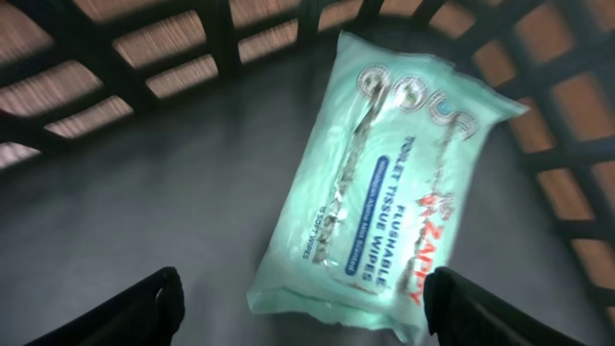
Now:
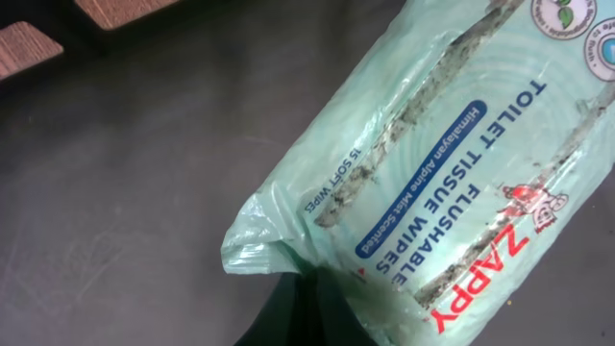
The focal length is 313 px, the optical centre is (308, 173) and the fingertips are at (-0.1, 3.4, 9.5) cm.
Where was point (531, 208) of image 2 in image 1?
[436, 207]
